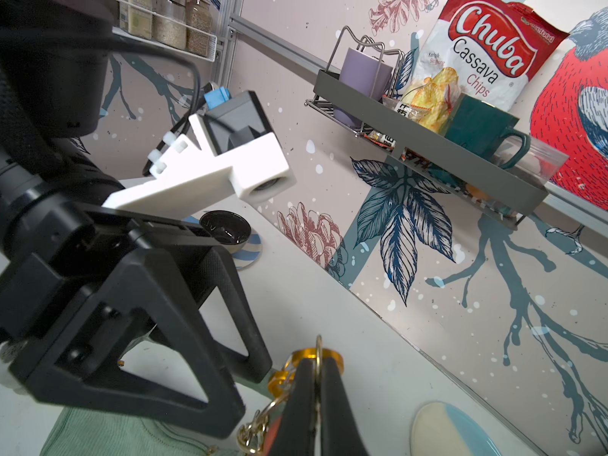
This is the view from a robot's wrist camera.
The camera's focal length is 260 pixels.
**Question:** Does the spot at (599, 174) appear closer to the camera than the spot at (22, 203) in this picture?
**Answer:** No

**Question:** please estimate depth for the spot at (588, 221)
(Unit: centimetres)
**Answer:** 37.5 cm

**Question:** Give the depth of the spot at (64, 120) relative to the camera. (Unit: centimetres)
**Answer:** 13.4 cm

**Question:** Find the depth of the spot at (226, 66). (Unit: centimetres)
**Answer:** 76.5 cm

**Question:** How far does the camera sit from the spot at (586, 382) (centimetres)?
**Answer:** 48.0 cm

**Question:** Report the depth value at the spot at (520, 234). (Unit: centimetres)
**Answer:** 48.2 cm

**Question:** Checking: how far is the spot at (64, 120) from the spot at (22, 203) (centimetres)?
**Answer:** 4.2 cm

